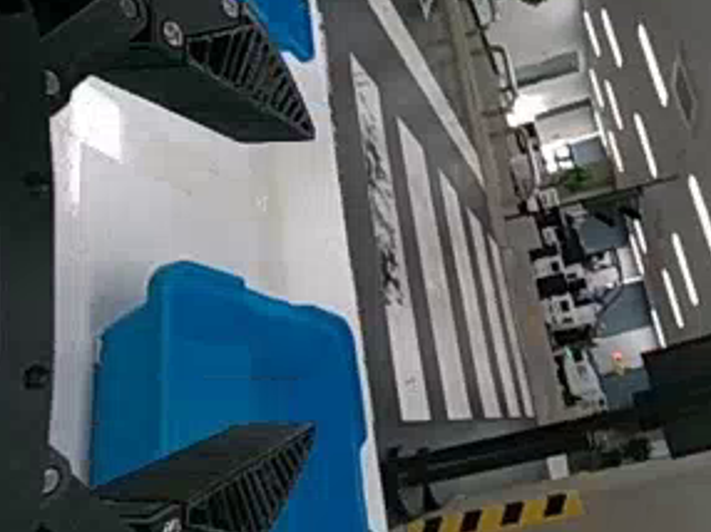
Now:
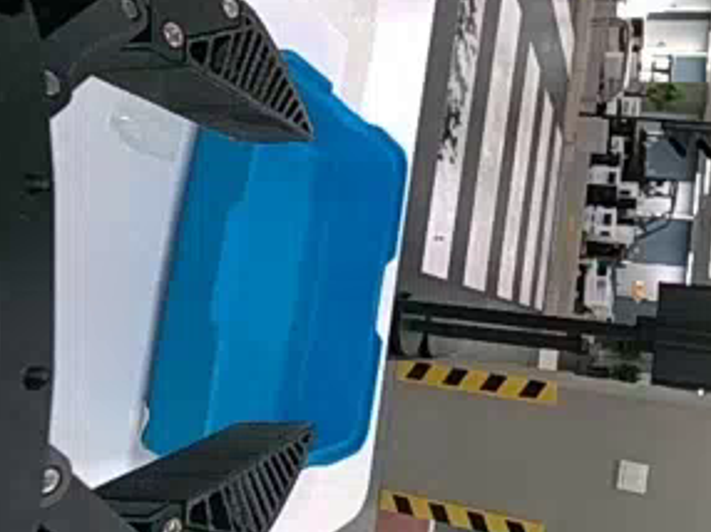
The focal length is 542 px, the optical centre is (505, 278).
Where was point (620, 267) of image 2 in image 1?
[593, 346]
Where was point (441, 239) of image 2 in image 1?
[413, 381]
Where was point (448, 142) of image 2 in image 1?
[391, 286]
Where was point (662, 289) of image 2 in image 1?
[646, 359]
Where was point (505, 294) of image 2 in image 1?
[493, 413]
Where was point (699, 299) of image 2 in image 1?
[685, 357]
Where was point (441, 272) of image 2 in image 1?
[422, 414]
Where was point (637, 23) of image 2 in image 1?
[529, 126]
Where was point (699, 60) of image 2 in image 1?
[594, 140]
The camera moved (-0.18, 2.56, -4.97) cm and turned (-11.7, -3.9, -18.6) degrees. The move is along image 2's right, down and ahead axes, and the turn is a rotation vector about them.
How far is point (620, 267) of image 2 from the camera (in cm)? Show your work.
Match in image 1: (593, 346)
Lens distortion: small
Corrected for the turn = (593, 346) rotated by (11.7, 3.9, 18.6) degrees = (621, 268)
Parallax in x = 621 − 620 = 1 px, too small to triangulate
Depth ≈ 872.9 cm
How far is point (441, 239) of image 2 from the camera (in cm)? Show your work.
Match in image 1: (413, 381)
Lens distortion: small
Corrected for the turn = (413, 381) rotated by (11.7, 3.9, 18.6) degrees = (441, 243)
Parallax in y = 243 − 239 = 4 px, too small to triangulate
Depth ≈ 309.2 cm
